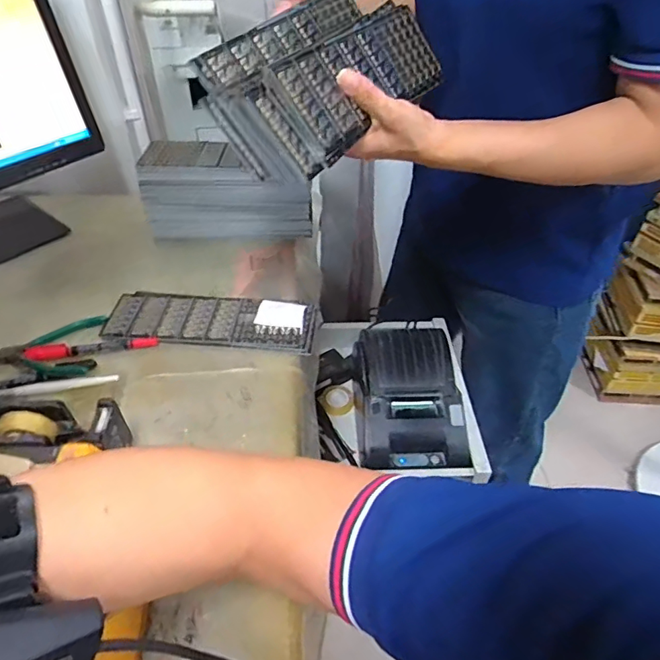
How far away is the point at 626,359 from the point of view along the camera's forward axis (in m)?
1.355

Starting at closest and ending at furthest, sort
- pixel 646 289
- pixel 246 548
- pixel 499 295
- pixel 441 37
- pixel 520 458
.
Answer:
pixel 246 548, pixel 441 37, pixel 499 295, pixel 520 458, pixel 646 289

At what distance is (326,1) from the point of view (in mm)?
516

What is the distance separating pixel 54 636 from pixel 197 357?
36.3 cm

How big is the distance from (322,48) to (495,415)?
0.621 m

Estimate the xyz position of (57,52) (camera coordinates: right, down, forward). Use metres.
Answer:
(-0.362, -0.368, 0.672)

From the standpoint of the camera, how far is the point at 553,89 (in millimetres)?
492

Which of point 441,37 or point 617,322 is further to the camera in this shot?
point 617,322

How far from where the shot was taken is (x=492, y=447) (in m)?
0.883

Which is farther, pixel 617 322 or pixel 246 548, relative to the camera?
pixel 617 322

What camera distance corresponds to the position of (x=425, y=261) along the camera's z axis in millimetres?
801

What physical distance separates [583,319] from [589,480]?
764mm

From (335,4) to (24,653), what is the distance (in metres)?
0.578

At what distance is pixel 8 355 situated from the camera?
55.1 centimetres

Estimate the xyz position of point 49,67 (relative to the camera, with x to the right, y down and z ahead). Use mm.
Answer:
(-371, -347, 670)

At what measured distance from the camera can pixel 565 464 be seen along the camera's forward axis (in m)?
1.292

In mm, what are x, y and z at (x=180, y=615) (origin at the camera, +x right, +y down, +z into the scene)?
(-109, 208, 369)

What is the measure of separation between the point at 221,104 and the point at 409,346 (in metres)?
0.418

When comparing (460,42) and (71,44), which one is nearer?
(460,42)

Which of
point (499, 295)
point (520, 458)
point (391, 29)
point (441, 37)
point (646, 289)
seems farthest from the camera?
point (646, 289)

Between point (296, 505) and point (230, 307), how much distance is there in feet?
1.223

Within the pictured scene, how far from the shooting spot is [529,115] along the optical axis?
522 millimetres

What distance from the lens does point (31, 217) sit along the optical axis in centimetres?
76.0
